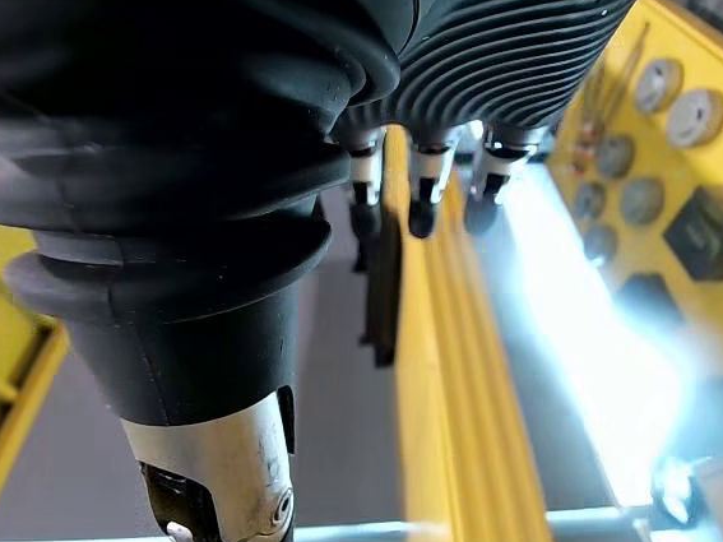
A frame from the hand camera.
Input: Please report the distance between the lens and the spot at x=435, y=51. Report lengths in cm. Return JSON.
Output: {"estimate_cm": 8.8}
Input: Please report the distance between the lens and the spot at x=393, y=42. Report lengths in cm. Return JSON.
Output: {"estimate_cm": 6.5}
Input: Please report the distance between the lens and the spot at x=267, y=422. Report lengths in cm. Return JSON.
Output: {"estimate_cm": 7.5}
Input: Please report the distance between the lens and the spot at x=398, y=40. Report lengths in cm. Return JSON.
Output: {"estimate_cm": 6.5}
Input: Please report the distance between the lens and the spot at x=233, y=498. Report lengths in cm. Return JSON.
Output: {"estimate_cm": 7.3}
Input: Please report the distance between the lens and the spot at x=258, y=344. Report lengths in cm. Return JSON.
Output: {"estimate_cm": 6.7}
